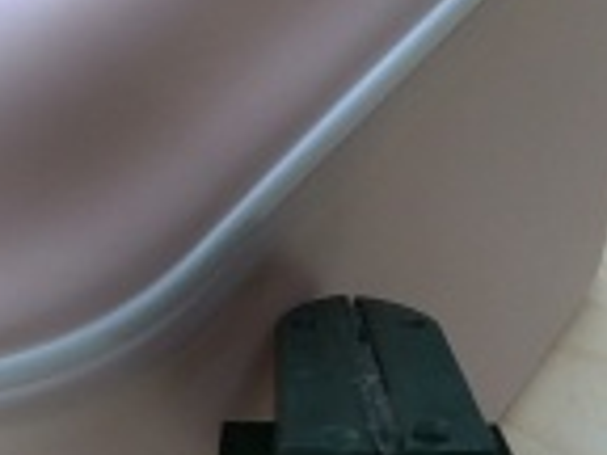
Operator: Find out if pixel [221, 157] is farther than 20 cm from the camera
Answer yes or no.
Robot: no
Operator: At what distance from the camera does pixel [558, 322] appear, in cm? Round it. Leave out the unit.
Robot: 21
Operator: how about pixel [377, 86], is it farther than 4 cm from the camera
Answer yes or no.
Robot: yes
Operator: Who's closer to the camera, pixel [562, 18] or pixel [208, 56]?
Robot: pixel [208, 56]
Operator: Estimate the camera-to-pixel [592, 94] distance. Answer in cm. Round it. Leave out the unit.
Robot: 17
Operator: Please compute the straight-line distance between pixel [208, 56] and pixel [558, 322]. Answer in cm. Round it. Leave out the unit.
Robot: 16
